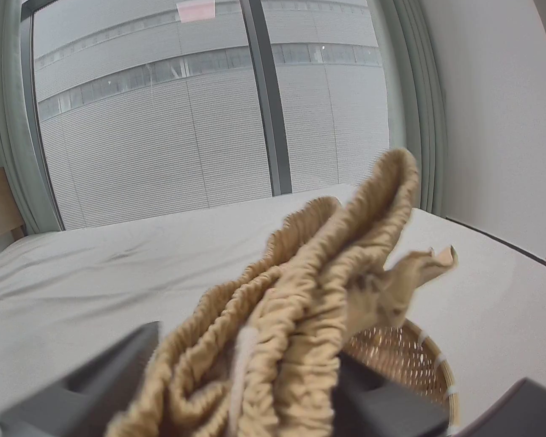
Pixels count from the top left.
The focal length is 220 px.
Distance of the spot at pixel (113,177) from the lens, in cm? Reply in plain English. The spot at pixel (113,177) sits 98.4 cm from the camera.
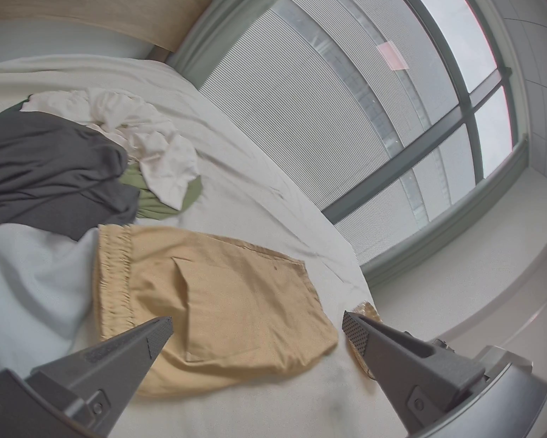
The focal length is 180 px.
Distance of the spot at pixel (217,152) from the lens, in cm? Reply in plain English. The spot at pixel (217,152) sits 51.7 cm from the camera.
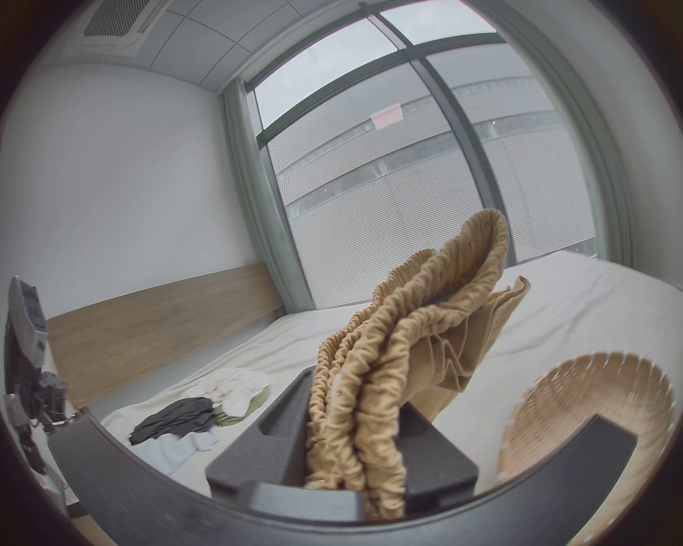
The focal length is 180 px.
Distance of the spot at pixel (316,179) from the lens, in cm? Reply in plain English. The spot at pixel (316,179) sits 130.2 cm from the camera.
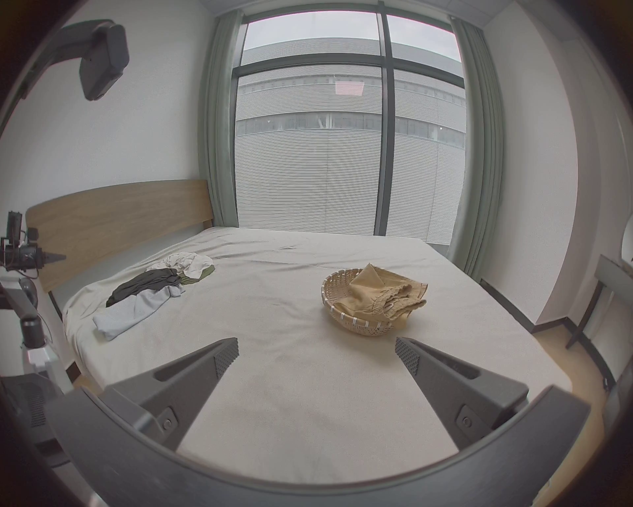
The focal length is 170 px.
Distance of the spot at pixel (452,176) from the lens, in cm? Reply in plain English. The spot at pixel (452,176) sits 114.4 cm from the camera.
